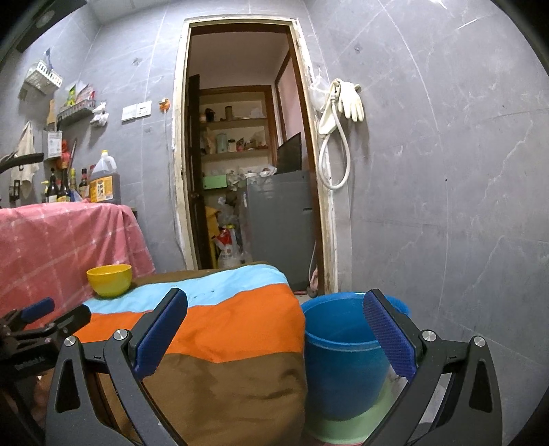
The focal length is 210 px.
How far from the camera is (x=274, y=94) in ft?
6.719

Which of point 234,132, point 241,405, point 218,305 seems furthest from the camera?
point 234,132

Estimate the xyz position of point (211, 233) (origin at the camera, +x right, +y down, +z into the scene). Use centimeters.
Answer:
(-53.8, 4.4, 184.0)

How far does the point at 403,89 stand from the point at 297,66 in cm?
76.8

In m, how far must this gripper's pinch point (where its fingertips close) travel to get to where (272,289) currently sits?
0.251

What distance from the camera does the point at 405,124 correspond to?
560 millimetres

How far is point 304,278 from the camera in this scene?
146.0 centimetres

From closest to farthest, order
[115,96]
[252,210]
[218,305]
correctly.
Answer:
[218,305] < [115,96] < [252,210]

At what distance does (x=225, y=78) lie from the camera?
1909 millimetres

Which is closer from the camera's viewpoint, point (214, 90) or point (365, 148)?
point (365, 148)

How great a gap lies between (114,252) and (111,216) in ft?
0.405

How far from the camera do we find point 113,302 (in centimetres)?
36.8

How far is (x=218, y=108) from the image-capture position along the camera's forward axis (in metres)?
2.070

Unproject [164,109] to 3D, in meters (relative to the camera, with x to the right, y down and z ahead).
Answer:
(-0.526, -0.584, 0.819)

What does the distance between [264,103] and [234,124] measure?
43.2cm

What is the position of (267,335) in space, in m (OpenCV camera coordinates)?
(-0.006, 0.150, 0.269)

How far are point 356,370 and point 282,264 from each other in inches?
43.81

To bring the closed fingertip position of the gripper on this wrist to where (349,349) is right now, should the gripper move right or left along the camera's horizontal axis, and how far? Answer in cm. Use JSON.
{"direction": "right", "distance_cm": 12.9}

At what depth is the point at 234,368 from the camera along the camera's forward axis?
22.3 centimetres

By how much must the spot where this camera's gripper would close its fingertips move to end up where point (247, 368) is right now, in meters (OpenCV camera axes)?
(-0.032, 0.141, 0.095)

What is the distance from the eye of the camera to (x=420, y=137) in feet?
1.685

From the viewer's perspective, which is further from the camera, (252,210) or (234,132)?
(234,132)

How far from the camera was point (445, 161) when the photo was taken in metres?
0.442

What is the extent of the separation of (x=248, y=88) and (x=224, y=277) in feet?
7.600

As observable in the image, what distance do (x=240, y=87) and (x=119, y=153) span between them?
5.880 ft

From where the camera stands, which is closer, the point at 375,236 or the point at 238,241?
the point at 375,236

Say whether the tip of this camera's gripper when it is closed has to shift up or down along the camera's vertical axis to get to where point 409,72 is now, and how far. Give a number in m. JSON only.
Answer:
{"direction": "up", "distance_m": 0.566}
